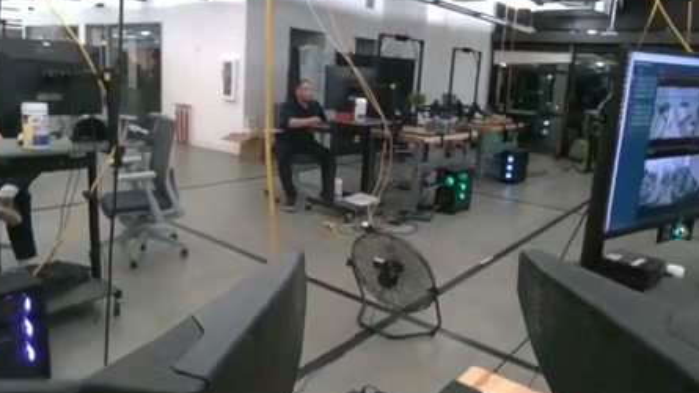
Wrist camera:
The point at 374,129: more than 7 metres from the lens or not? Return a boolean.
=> False
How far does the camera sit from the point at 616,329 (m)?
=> About 0.07 metres
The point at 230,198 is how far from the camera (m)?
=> About 5.79 metres
